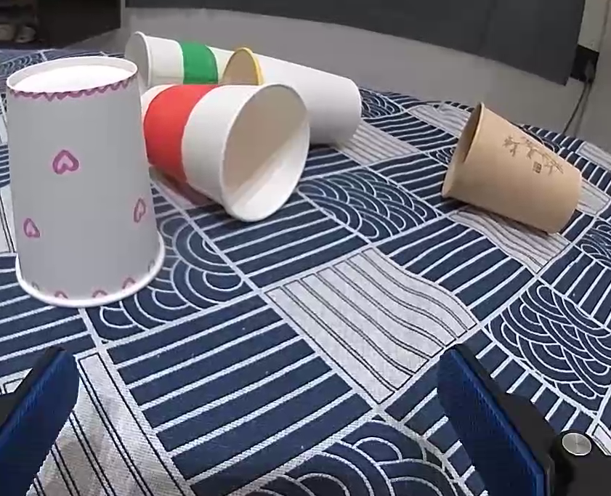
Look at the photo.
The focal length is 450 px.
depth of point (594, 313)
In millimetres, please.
222 millimetres
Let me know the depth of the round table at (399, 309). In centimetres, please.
20.2 centimetres
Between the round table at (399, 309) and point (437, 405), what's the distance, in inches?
2.1 inches
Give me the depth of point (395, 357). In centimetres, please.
17.8 centimetres
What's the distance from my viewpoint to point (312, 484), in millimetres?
128 millimetres
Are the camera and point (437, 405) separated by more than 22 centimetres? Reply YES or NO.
NO
